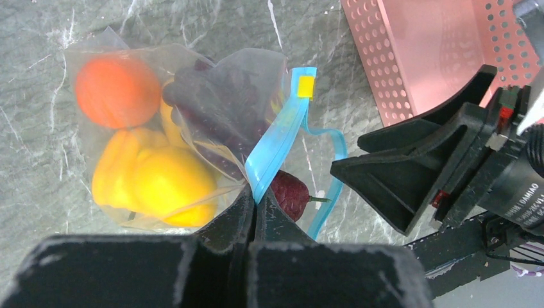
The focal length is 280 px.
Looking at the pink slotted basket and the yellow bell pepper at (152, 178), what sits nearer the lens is the yellow bell pepper.
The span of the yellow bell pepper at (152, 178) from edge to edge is 0.067 metres.
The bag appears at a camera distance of 0.294 metres.
